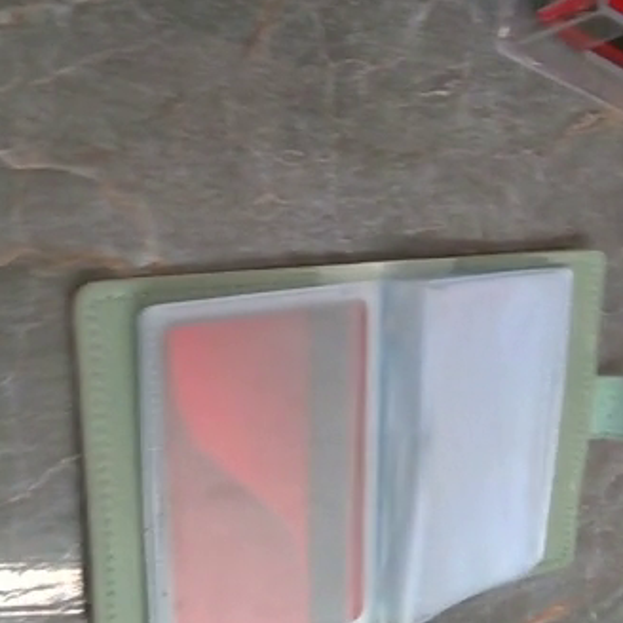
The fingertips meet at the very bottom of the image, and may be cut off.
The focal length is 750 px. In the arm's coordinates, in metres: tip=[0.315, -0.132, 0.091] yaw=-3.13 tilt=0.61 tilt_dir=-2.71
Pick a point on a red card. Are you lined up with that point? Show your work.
Red card: pixel (249, 492)
Spot straight below the gripper: (90, 430)
Gap right in the picture: about 0.035 m
Gap up in the picture: about -0.021 m
Picture right, in the arm's axes = (cos(yaw), sin(yaw)) = (cos(-3.13), sin(-3.13)) = (-1.000, -0.012)
Picture up, in the arm's axes = (-sin(yaw), cos(yaw)) = (0.012, -1.000)
Move = gap right * picture right + gap up * picture up = 0.035 * (-1.000, -0.012) + (-0.021) * (0.012, -1.000) = (-0.035, 0.021) m
Target = tip + move = (0.315, -0.132) + (-0.035, 0.021) = (0.280, -0.111) m
Distance to move = sqrt((-0.035)^2 + 0.021^2) = 0.041 m
Lined up (within 0.02 m)? 0.041 >= 0.02, so no
